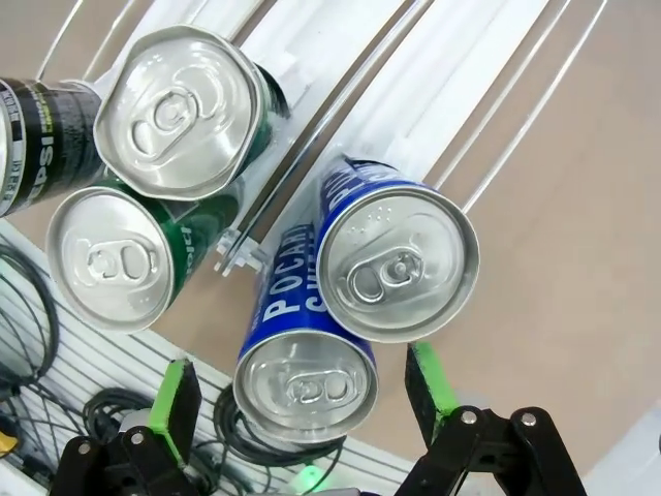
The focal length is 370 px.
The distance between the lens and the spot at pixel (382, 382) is 29.8 cm.
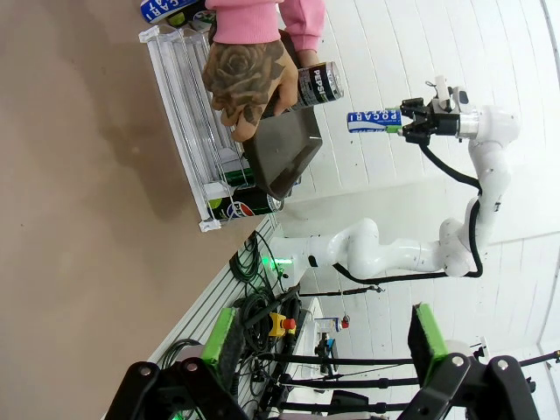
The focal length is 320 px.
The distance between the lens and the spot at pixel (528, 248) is 178.8 cm.
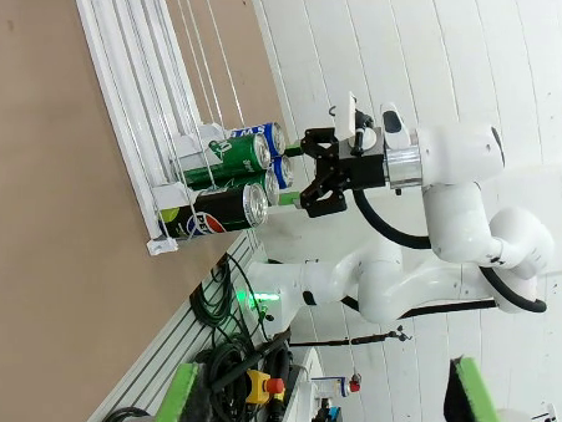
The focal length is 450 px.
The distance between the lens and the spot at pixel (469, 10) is 169.2 cm.
